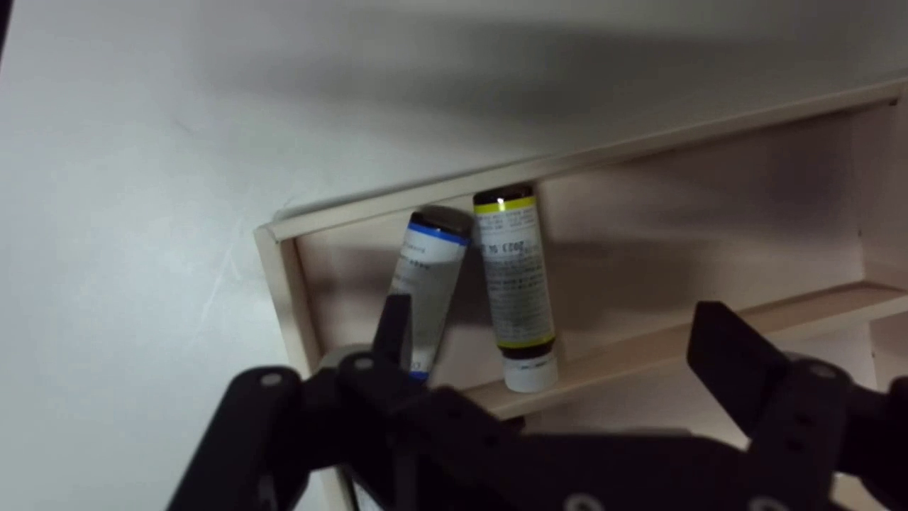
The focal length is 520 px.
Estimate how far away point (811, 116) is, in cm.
22.4
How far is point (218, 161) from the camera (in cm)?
19.5
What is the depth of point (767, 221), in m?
0.23
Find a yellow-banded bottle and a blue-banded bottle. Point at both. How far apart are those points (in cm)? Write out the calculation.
Yellow-banded bottle: pixel (516, 276), depth ≈ 19.2 cm
Blue-banded bottle: pixel (433, 276), depth ≈ 18.8 cm
Gap across the image ≈ 3.0 cm
Depth gap = 19.2 − 18.8 = 0.4 cm
Straight-line distance = √(gap across the image² + depth gap²) = √(3.0² + 0.4²) = 3.0 cm
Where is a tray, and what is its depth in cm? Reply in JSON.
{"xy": [398, 201], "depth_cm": 19.3}
